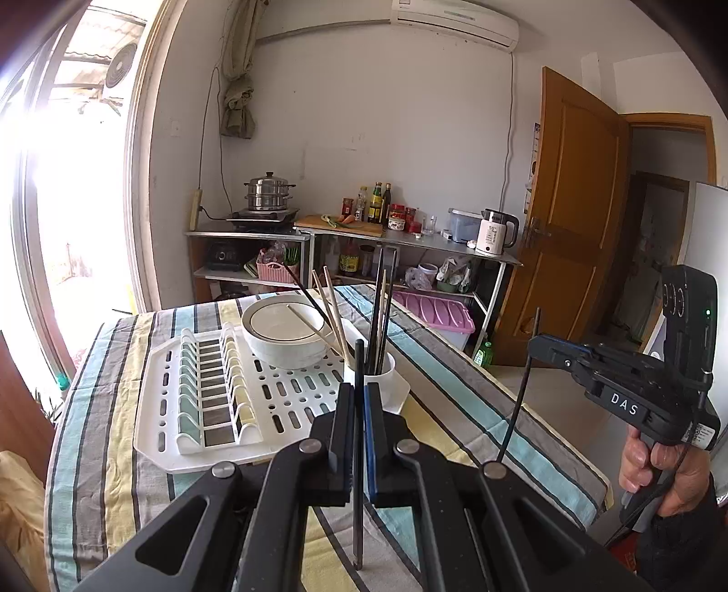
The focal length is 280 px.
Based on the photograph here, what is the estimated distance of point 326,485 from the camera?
0.069m

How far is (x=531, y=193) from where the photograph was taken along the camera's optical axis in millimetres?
1225

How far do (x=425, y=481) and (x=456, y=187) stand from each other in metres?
1.844

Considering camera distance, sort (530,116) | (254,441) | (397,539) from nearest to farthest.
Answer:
(397,539) → (254,441) → (530,116)

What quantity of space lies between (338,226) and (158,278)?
0.995 metres

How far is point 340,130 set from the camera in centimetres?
147.1

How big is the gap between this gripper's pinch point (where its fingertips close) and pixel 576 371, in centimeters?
15.4

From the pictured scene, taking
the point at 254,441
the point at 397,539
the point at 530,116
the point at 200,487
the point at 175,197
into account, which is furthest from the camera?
the point at 530,116

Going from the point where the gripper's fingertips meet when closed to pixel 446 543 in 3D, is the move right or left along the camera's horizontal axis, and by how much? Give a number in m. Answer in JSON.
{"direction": "right", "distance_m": 0.019}

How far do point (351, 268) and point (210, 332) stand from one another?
1306 millimetres

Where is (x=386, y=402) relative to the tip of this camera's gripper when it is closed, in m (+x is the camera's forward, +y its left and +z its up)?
(0.255, -0.038, -0.084)

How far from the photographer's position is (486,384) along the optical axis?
46.3 centimetres

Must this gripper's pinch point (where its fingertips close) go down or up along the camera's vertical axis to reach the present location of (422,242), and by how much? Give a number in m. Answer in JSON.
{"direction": "up", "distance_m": 0.422}

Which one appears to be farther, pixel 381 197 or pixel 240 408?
pixel 381 197

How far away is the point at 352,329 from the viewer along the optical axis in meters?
0.548

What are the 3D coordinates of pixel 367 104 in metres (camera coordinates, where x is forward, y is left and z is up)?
(1.377, -0.044, 1.342)

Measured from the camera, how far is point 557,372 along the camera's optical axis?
173.4cm

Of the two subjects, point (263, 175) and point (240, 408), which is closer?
point (240, 408)

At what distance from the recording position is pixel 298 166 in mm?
1589

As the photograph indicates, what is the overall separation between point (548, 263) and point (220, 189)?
2107 mm

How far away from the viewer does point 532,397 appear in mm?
1479

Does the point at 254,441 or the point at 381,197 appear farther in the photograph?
the point at 381,197

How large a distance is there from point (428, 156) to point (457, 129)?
28.3 cm

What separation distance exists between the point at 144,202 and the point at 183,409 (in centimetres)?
124.2

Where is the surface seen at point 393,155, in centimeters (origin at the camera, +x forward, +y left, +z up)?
(152.3, -20.5, 101.2)

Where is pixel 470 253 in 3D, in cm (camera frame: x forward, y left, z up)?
(130.6, -55.2, 32.6)

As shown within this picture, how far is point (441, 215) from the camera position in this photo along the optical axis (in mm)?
1659
